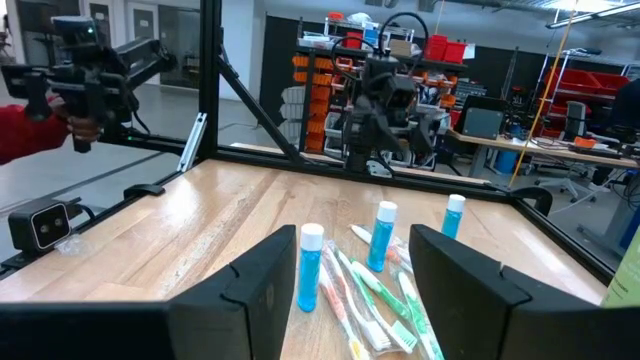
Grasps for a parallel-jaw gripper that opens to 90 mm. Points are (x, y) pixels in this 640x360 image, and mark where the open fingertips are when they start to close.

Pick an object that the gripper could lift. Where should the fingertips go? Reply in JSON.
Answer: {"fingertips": [[289, 254], [330, 259]]}

